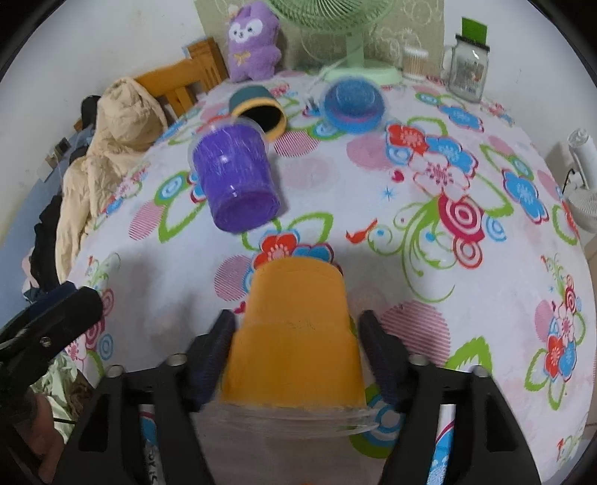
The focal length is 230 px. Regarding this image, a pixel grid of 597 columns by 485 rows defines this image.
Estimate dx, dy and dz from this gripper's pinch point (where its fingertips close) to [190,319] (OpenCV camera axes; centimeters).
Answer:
(-8.4, 1.3, 3.2)

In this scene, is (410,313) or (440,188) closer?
(410,313)

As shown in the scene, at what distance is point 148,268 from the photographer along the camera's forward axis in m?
0.193

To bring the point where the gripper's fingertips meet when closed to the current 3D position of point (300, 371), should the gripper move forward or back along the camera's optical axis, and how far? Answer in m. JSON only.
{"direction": "back", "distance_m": 0.055}

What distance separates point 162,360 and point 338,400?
0.148 metres

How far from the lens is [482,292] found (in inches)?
5.15

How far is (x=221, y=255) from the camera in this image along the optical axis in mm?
185

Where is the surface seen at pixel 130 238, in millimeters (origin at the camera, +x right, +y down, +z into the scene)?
(-196, -21, 220)

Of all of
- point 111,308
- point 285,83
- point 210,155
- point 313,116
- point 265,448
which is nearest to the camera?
point 265,448

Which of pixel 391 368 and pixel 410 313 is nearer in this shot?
pixel 391 368

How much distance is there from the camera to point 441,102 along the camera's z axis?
27.4 cm

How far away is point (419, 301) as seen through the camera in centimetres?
14.0

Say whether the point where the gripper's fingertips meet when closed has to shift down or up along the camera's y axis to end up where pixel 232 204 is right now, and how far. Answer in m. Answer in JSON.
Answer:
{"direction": "up", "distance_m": 0.072}

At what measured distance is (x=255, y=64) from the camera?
37.2 cm

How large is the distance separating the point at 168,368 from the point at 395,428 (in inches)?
5.15

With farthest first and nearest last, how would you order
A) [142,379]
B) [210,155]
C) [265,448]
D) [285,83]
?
1. [285,83]
2. [210,155]
3. [265,448]
4. [142,379]

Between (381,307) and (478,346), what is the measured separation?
3.22 inches

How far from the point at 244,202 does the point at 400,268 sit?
121 mm

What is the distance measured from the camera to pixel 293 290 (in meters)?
0.101

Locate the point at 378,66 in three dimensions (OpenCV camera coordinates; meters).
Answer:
(0.166, -0.385, 0.328)

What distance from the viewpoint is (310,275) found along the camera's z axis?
0.107 m

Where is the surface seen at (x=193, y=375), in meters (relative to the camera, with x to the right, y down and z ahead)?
(-0.035, 0.041, 0.065)

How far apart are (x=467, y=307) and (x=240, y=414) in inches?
6.19

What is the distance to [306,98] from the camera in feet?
0.907

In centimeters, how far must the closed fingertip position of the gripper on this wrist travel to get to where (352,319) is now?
3.8

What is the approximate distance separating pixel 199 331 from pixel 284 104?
1.116ft
